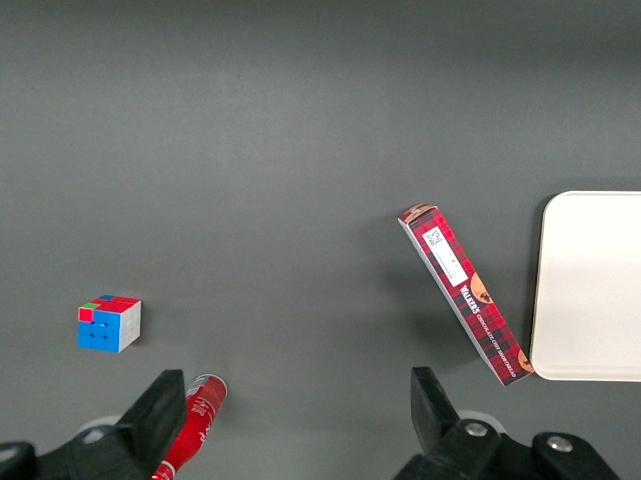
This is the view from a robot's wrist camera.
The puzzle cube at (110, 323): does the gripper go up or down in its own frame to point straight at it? In the gripper frame, pointing straight at the puzzle cube at (110, 323) requires the gripper to move down.
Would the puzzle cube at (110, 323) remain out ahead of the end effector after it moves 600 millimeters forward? no
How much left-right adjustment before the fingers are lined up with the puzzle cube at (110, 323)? For the puzzle cube at (110, 323): 9.9 inches to the left.
